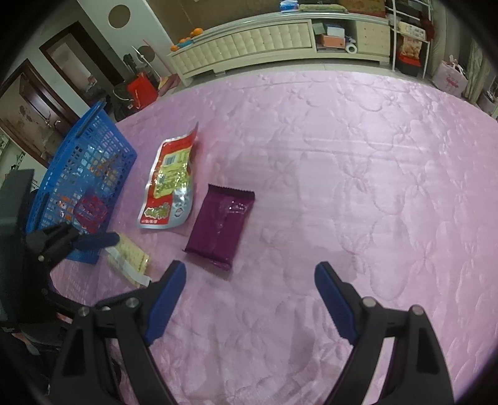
Where would the small purple packet be in the camera's coordinate system (x right, y down, z forward)? Give x, y, z in m.
Answer: [-0.029, 0.013, 0.173]
